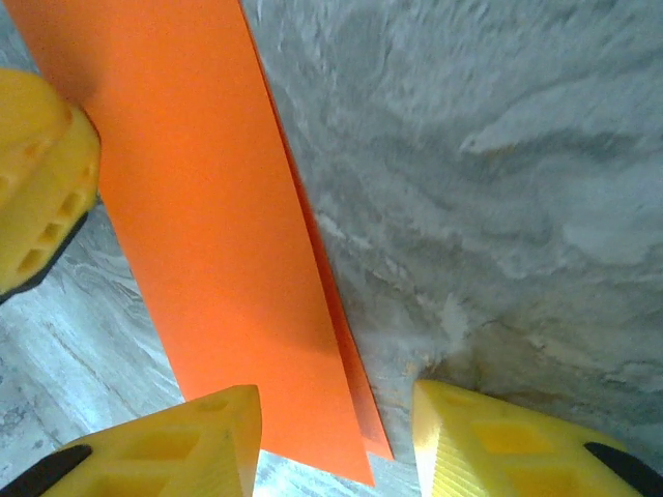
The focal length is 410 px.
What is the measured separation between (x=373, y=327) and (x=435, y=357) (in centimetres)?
1.5

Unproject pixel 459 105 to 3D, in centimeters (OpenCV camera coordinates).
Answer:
(1.9, -2.2, 6.2)

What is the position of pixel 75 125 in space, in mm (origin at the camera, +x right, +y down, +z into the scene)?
(-80, -38, 125)

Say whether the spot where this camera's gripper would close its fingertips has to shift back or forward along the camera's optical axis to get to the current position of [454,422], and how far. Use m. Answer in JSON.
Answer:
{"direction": "back", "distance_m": 0.023}

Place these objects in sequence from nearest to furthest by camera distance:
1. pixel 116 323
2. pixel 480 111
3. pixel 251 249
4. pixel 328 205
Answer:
1. pixel 480 111
2. pixel 328 205
3. pixel 251 249
4. pixel 116 323

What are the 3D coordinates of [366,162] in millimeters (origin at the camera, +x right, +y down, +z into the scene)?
(6, -16, 76)

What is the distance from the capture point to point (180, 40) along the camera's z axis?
0.298 feet

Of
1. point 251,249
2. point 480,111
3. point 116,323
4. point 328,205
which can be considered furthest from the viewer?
point 116,323

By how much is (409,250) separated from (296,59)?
0.137ft

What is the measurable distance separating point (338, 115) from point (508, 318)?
0.05 m

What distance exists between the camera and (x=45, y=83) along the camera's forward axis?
0.357 ft

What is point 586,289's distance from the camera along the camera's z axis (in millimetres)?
62

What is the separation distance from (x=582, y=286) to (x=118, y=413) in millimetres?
302

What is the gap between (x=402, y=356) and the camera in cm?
9.1

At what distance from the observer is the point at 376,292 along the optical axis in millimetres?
88

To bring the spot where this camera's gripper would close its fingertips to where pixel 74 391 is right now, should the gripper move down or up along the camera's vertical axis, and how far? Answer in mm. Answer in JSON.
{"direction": "down", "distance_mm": 85}

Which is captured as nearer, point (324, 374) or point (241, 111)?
point (241, 111)

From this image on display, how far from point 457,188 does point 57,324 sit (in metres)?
0.30

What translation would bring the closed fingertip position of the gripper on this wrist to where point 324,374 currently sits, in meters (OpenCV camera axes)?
(-0.003, -0.001, 0.018)

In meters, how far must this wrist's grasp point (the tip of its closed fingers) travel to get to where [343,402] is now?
0.02

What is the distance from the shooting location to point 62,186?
0.420ft

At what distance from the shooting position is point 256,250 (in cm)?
10.6

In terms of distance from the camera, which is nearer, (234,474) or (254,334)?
(234,474)

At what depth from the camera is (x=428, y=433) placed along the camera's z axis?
0.08 meters

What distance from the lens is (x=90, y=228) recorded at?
0.17 m

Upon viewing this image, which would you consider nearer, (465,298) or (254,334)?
(465,298)

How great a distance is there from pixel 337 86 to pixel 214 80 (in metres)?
0.03
